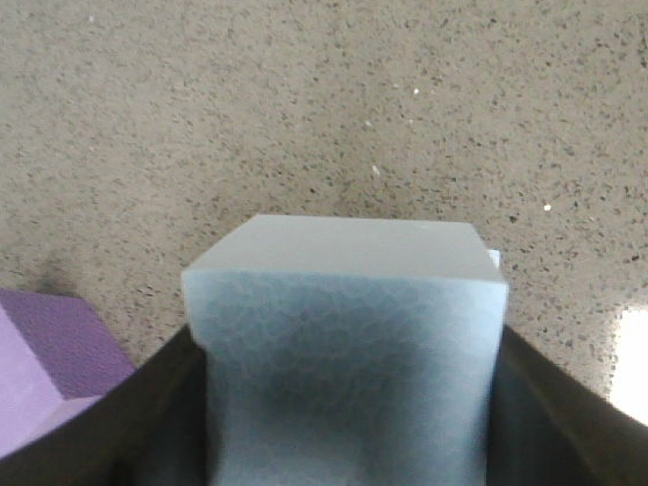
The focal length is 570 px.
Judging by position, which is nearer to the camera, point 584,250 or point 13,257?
point 584,250

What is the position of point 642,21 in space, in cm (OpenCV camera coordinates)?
(14.4, -10.0, 25.3)

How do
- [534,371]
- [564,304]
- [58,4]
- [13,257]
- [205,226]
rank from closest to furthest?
[534,371]
[564,304]
[205,226]
[13,257]
[58,4]

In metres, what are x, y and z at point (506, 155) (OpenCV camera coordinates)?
(0.083, -0.040, 0.256)

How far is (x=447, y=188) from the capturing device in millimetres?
259

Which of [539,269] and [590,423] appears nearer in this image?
[590,423]

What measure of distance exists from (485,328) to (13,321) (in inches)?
7.97

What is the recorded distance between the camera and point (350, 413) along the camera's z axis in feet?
0.334

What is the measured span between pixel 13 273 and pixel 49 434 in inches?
10.34

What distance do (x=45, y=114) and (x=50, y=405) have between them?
0.579ft

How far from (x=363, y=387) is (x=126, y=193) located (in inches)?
9.19

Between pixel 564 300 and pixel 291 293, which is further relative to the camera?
pixel 564 300

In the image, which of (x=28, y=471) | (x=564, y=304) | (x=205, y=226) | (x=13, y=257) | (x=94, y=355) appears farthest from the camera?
(x=13, y=257)

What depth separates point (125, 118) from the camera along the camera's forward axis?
310mm

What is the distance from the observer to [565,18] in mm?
262

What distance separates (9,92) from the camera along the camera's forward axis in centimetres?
33.3

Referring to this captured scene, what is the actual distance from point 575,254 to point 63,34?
30.0 cm

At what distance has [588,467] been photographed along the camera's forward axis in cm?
6.8

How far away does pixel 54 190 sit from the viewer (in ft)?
1.022

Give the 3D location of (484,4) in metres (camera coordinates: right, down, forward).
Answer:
(0.078, -0.116, 0.273)

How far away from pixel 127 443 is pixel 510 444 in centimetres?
5.9

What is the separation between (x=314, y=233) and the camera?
126 millimetres

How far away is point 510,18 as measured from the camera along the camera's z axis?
0.268m
